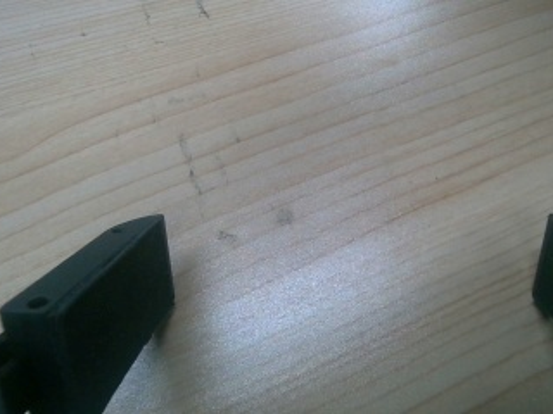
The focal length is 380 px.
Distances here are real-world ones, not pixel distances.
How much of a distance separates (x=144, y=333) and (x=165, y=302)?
15 millimetres

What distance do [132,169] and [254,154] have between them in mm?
38

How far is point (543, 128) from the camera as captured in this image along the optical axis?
0.114 meters

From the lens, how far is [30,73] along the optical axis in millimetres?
143

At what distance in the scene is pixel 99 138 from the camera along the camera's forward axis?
0.127 meters

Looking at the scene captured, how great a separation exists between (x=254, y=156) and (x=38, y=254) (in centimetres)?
6.7

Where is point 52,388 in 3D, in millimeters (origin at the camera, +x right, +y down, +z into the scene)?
(-33, 27, 59)

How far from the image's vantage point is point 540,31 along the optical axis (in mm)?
133

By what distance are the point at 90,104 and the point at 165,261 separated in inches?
3.06

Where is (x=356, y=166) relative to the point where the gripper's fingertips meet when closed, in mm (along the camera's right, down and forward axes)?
(4, -20, 2)

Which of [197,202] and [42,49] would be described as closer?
[197,202]

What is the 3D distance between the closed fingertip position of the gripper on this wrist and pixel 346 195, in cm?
1.1

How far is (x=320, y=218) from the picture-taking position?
0.108m

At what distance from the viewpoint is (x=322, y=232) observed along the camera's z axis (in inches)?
4.17

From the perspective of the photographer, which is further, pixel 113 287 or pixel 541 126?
pixel 541 126

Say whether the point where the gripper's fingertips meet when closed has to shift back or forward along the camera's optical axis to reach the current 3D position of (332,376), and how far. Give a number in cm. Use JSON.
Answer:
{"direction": "back", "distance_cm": 2.3}

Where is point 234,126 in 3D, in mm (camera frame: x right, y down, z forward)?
(-14, -26, 125)

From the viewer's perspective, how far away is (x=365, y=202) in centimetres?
10.8

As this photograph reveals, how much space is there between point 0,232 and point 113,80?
6.1 cm

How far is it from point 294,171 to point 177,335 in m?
0.056

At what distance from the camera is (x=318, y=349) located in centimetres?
9.2

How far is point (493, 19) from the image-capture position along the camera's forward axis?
0.137 m

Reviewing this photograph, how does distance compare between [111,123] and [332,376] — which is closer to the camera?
[332,376]

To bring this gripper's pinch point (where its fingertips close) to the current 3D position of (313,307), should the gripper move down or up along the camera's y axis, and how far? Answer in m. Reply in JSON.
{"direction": "down", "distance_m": 0.019}

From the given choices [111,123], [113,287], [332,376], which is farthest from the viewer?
[111,123]

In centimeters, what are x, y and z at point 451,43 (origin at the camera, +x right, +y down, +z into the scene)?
(6.5, -6.1, 13.3)

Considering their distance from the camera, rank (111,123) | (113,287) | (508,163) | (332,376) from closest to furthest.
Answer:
(113,287) < (332,376) < (508,163) < (111,123)
